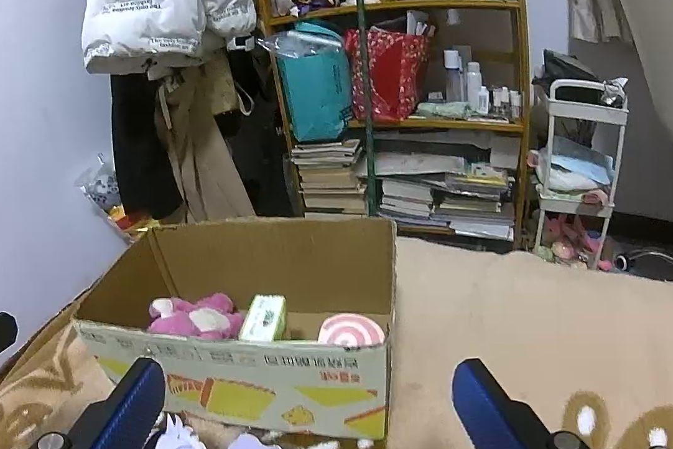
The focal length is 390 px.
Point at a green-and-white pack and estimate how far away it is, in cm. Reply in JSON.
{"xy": [264, 319], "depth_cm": 28.8}
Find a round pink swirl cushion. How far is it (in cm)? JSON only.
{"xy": [351, 332], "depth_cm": 29.1}
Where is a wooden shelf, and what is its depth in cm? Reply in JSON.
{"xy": [435, 5], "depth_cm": 75.8}
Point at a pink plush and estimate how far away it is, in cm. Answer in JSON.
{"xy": [199, 316], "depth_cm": 32.9}
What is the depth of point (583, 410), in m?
0.240
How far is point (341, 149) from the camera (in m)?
1.050
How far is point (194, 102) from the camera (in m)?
1.030
